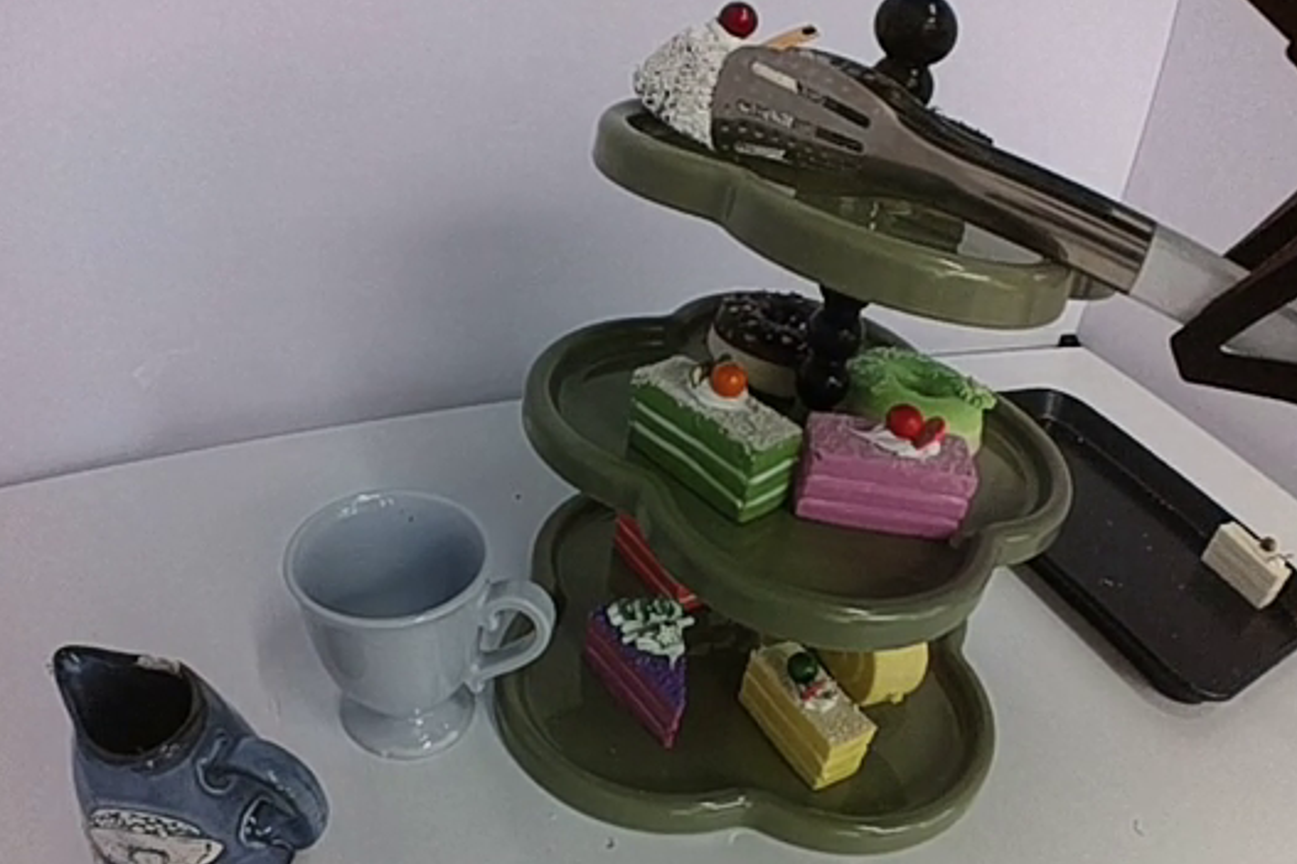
Input: can you tell me if the green doughnut is down or up from the black tray at (1125, 567) in the picture?
[1] up
[2] down
Output: 1
Input: hey, quick one: if someone slid the green cake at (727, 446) over to the black tray at (1125, 567), would it be getting closer to the camera or farther from it?
[1] closer
[2] farther
Output: 2
Input: To put the black tray at (1125, 567) where the green doughnut is, should it go right or left in the photo?
[1] left
[2] right
Output: 1
Input: Using the black tray at (1125, 567) as the baseline, is the green doughnut closer to the camera or farther from it?
[1] farther
[2] closer
Output: 2
Input: Would the gripper, opening to 0.1 metres, be wide enough for the green cake?
[1] No
[2] Yes
Output: 2
Input: If the black tray at (1125, 567) stays put, which way does the green cake go to reach it, right or left?
[1] left
[2] right
Output: 2
